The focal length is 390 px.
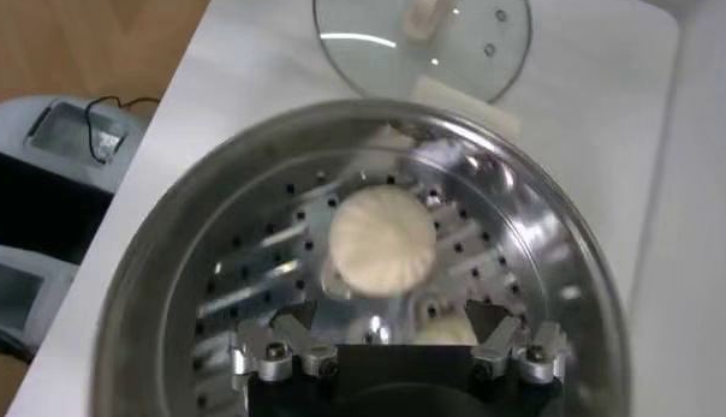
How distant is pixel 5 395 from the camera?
97.1 centimetres

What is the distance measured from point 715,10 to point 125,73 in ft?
4.42

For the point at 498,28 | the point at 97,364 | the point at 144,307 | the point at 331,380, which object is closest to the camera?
the point at 331,380

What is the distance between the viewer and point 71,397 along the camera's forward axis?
39.1 cm

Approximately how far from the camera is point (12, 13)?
118.5 centimetres

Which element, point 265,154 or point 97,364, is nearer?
point 97,364

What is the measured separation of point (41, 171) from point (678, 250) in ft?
3.45

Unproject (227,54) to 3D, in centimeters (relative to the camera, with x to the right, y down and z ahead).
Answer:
(-16.1, -18.3, 47.5)

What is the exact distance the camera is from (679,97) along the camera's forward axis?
0.50 metres

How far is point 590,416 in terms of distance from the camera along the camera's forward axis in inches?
8.77

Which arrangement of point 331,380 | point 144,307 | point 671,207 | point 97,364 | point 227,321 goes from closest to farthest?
1. point 331,380
2. point 97,364
3. point 144,307
4. point 227,321
5. point 671,207

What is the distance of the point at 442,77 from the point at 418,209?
0.29 m

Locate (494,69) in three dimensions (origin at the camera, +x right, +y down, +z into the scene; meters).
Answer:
(0.169, -0.179, 0.502)

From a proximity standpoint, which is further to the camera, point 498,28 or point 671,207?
point 498,28

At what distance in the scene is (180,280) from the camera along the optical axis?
263mm

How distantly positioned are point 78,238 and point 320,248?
2.660 ft

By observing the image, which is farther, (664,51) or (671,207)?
(664,51)

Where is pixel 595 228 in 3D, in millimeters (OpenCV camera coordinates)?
(289, 25, 478)

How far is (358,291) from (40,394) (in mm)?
352

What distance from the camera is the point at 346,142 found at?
0.28 metres

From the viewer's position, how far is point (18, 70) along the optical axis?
1.15 metres

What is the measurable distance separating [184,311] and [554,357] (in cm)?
22.9

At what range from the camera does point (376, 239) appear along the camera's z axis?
10.19 inches
